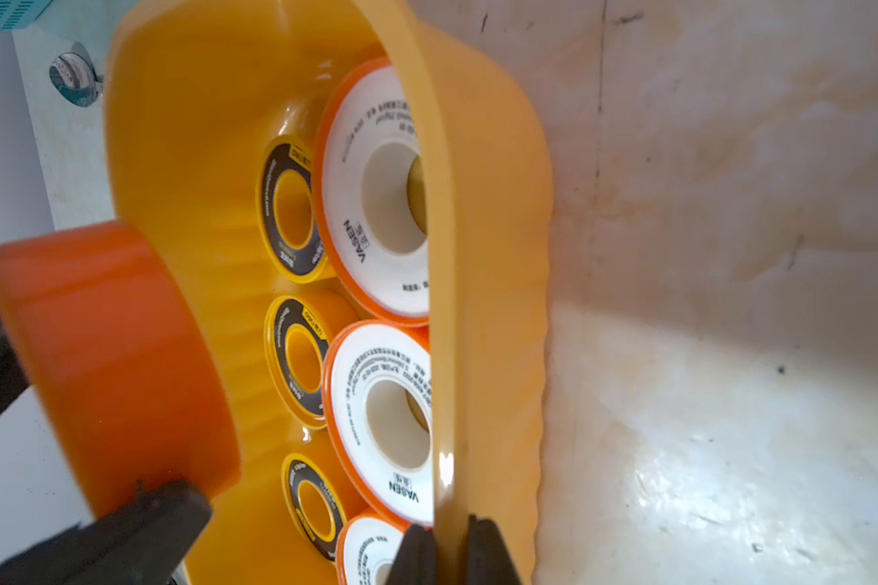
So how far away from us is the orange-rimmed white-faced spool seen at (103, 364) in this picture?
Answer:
3.5 inches.
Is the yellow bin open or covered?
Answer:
Open
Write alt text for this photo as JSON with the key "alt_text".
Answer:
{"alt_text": "Wrist-camera view of a yellow bin holding tape spools, with an orange roll near the gripper."}
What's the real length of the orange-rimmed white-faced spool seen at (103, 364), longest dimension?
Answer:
2.2 inches.
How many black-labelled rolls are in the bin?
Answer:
Three
